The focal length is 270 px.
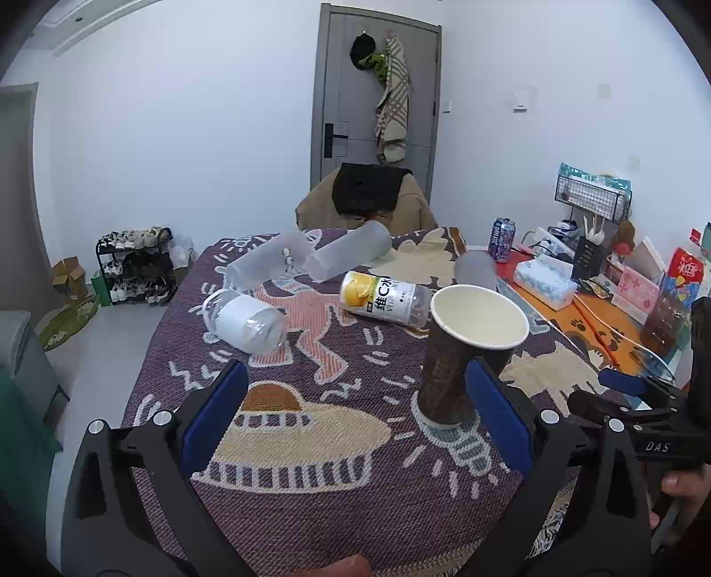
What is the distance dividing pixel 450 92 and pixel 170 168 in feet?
6.515

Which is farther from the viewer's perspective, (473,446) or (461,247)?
(461,247)

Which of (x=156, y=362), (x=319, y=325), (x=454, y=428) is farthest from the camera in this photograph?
(x=319, y=325)

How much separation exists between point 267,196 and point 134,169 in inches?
41.94

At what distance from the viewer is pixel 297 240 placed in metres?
0.513

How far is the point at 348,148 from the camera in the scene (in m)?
1.678

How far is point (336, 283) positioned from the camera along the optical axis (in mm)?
512

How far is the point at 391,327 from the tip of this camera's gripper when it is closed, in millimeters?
280

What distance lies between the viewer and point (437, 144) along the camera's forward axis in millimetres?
1755

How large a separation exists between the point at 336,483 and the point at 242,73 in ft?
6.563

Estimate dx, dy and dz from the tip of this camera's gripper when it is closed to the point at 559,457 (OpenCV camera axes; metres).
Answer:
(0.055, 0.011, -0.084)

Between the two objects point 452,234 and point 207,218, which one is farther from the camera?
point 207,218

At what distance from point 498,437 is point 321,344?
305mm

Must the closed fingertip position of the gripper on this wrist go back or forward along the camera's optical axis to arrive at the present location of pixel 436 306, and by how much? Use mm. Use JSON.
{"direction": "forward", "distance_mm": 90}

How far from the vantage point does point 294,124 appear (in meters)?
1.526

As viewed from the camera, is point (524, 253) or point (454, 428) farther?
point (524, 253)

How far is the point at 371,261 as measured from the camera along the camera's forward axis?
60.5 cm

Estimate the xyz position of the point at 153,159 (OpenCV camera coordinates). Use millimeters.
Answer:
(-1388, -861, 1346)

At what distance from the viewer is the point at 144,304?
1.637 metres

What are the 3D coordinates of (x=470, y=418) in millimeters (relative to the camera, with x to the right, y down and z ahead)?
(129, 150, 261)

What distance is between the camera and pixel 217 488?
0.560 ft

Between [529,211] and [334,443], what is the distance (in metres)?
1.267

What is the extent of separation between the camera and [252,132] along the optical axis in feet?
4.874

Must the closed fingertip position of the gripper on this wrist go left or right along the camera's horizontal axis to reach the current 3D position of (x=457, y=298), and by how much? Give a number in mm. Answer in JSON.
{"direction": "right", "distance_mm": 93}

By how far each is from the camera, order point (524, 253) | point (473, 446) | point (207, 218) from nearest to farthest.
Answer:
point (473, 446), point (524, 253), point (207, 218)

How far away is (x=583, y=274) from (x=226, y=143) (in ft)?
6.454

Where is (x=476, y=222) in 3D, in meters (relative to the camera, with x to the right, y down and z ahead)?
(0.710, -0.366, 1.472)
